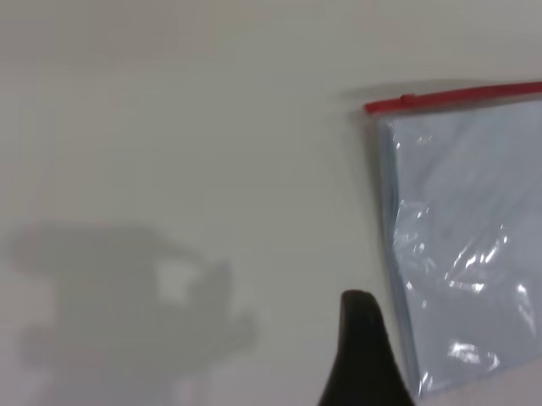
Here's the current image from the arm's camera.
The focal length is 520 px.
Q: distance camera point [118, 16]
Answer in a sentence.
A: The estimated depth of point [118, 16] from the camera is 38 centimeters.
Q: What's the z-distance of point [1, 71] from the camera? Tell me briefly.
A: Point [1, 71] appears at a camera distance of 35 centimeters.
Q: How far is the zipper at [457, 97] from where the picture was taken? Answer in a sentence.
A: The zipper at [457, 97] lies at roughly 44 centimeters from the camera.
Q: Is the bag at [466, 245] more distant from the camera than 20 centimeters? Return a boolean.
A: True
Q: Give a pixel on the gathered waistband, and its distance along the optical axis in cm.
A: I can't see the gathered waistband here.
